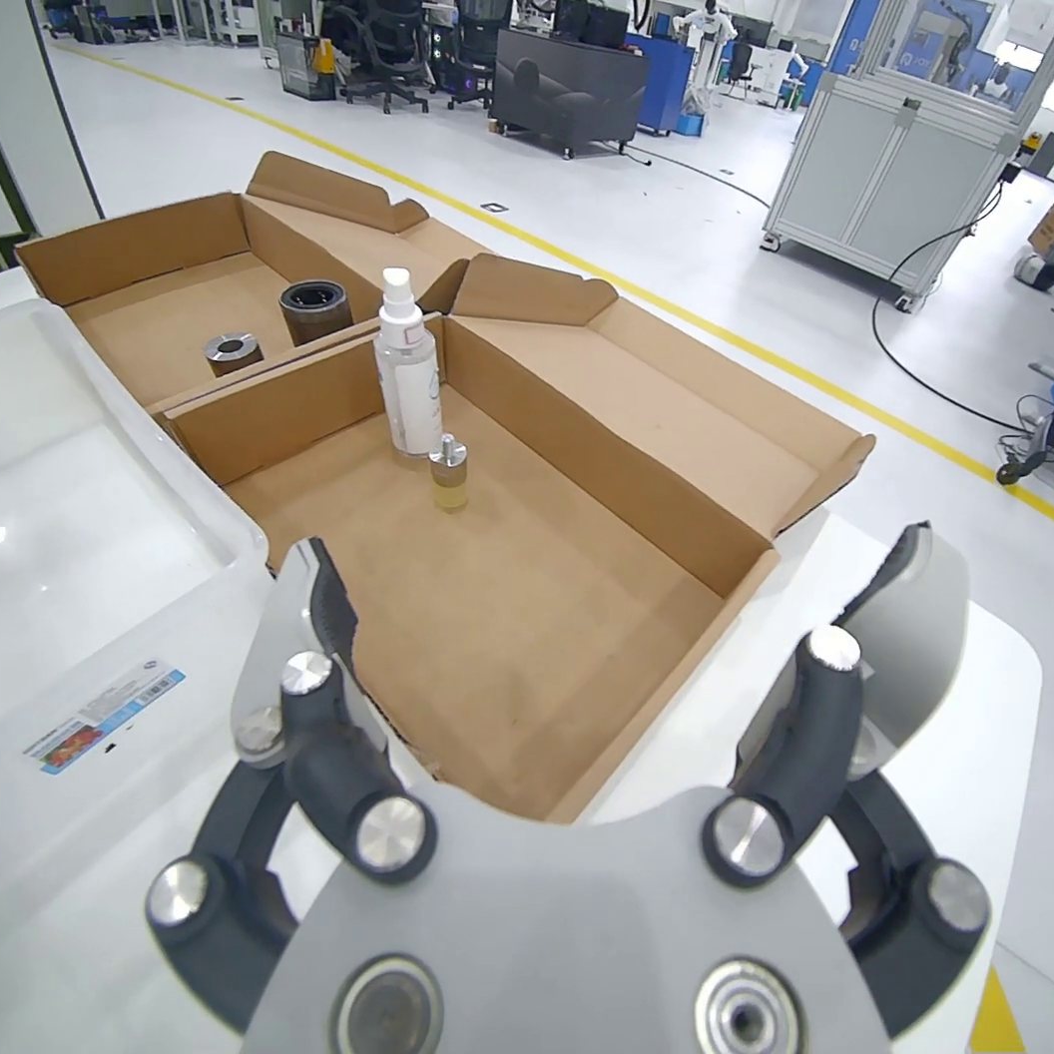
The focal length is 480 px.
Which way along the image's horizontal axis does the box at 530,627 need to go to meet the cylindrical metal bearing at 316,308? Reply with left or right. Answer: left
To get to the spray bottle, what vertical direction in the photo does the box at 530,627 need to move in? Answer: up
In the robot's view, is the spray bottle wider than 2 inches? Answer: no
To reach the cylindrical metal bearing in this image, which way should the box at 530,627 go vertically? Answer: up
